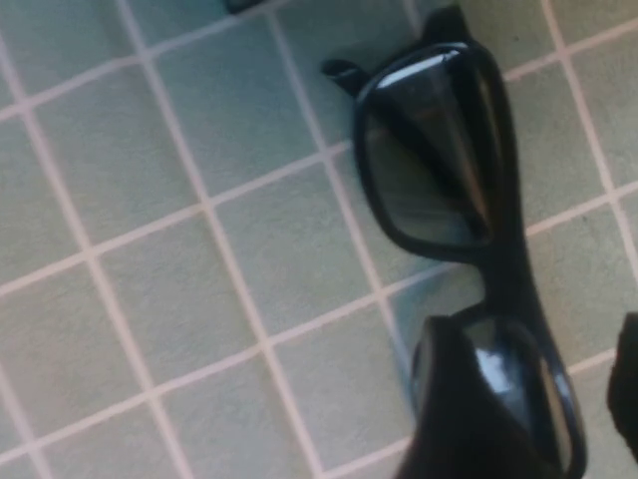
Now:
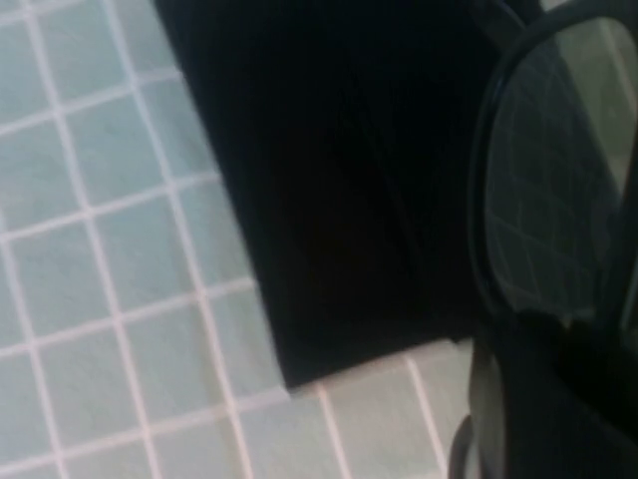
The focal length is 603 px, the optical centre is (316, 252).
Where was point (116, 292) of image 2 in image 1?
out of view
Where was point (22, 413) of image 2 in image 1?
out of view
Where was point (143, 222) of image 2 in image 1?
out of view
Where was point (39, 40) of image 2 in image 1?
out of view
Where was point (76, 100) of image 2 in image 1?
out of view
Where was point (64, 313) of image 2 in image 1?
out of view
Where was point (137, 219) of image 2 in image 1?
out of view
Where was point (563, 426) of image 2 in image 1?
on the gripper
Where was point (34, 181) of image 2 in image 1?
out of view
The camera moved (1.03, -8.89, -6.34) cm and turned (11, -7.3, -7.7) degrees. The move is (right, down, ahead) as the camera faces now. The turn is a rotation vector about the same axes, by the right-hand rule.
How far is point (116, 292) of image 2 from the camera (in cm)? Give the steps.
Same point in image 1: out of view, so can't triangulate
Depth by eye ≈ 26.9 cm
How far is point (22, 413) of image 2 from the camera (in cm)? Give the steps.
Same point in image 1: out of view, so can't triangulate
Depth by eye ≈ 26.7 cm
